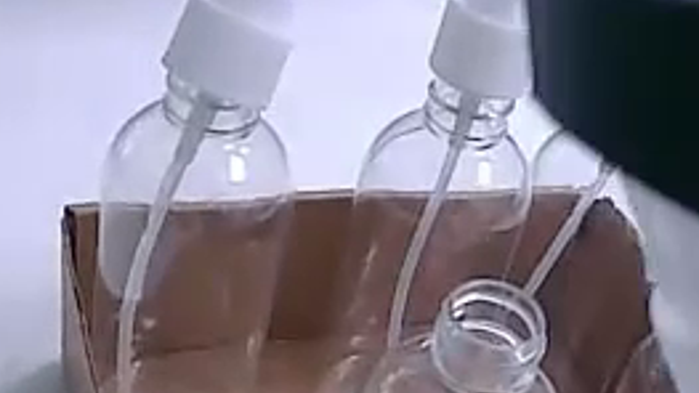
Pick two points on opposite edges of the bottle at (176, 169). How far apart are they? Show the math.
Actual size ≈ 4.1 cm
Endpoints: (107, 160), (291, 186)
Size in pixels = √((291 − 107)² + (186 − 160)²) = 186 px
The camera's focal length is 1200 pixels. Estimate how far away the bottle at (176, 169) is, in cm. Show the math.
Distance = focal length × actual size ÷ size in pixels = 1200 × 4.1 ÷ 186 = 26.5 cm
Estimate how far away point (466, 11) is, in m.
0.266
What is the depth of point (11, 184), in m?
0.399
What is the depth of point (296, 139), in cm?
45.3
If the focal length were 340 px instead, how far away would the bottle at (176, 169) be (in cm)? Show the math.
Distance = focal length × actual size ÷ size in pixels = 340 × 4.1 ÷ 186 = 7.5 cm
